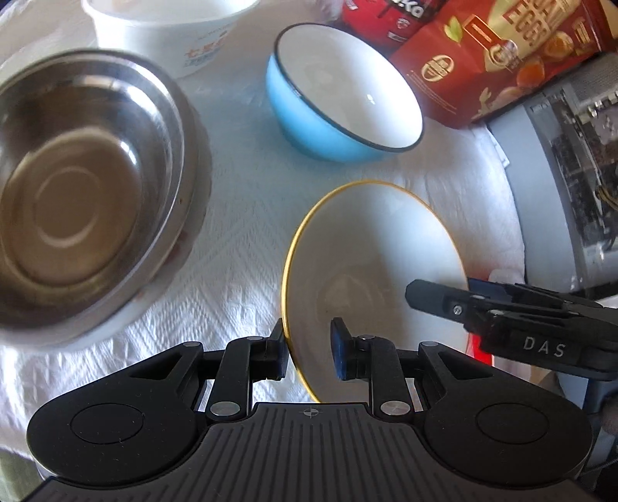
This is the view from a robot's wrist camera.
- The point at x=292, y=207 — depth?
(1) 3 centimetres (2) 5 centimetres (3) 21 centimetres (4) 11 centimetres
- 3
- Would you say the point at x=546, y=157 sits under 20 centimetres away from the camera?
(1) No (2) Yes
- 1
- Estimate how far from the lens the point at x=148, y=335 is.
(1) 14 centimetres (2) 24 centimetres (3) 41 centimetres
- 1
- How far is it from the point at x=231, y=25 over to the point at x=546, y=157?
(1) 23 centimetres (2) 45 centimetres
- 2
